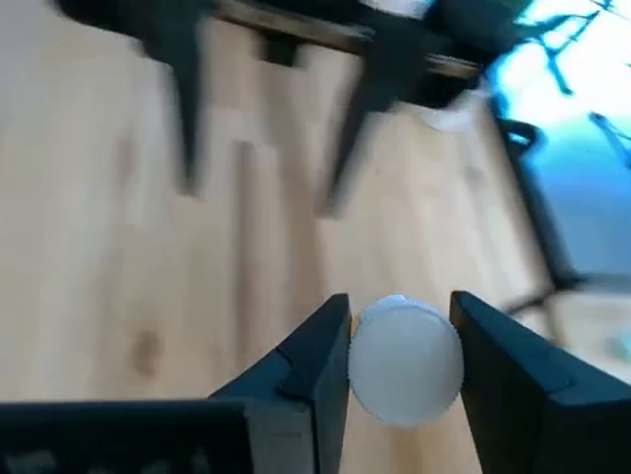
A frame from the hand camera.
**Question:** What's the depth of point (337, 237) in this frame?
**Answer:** 0.444 metres.

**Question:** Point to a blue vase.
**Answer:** No blue vase visible.

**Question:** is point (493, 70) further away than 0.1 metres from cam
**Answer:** Yep.

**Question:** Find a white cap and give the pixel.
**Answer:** (405, 358)

